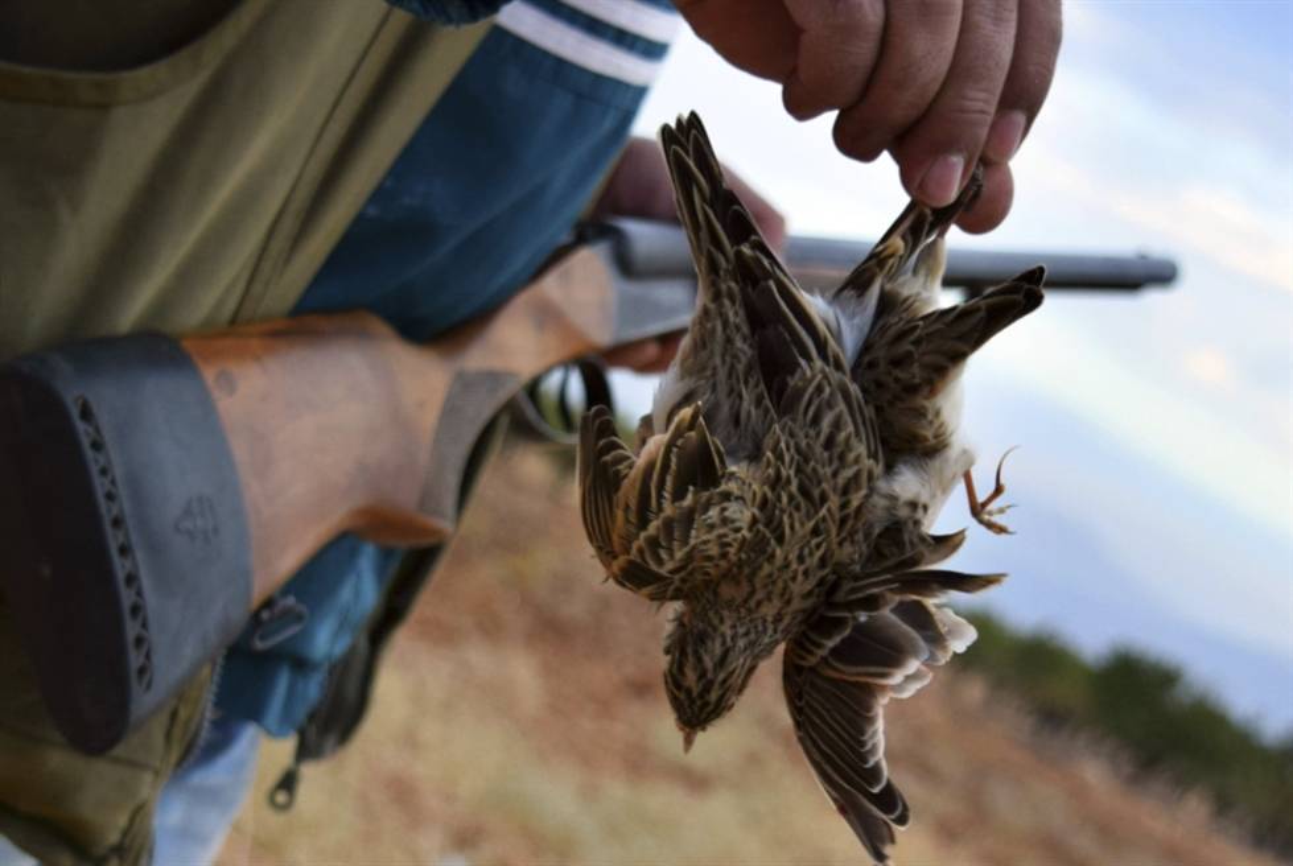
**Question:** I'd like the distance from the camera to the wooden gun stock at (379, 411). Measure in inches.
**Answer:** 49.4 in or so.

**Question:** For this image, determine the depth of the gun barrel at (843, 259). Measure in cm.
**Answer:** Approximately 153.7 cm.

